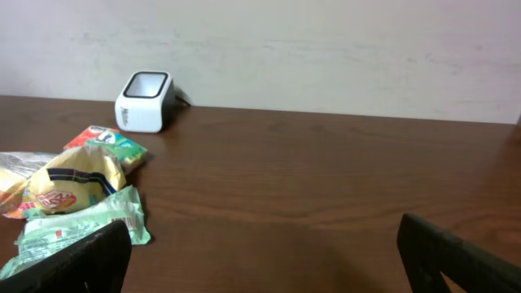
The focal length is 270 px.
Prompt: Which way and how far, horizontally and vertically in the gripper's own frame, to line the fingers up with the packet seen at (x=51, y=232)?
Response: left: 8.2 inches, down: 4.7 inches

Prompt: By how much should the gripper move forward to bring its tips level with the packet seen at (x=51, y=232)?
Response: about 5.1 inches

